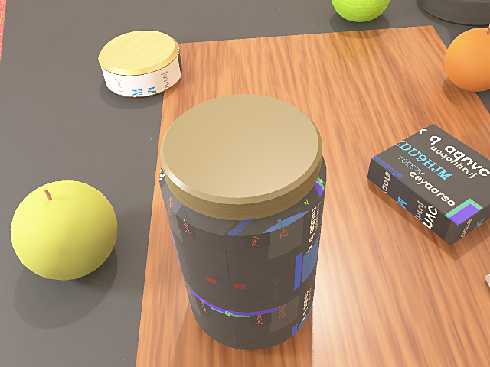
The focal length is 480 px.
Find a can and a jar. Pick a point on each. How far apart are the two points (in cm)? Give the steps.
Can: at (141, 63), depth ≈ 48.6 cm
Jar: at (246, 215), depth ≈ 21.3 cm
Difference in the image plane ≈ 17.1 cm
Depth difference = 48.6 - 21.3 = 27.3 cm
Straight-line distance = √(difference in the image plane² + depth difference²) = √(17.1² + 27.3²) = 32.2 cm
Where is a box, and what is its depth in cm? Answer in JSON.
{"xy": [436, 181], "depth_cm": 37.1}
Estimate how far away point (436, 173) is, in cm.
37.6
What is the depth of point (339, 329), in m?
0.317
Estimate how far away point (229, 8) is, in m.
0.633
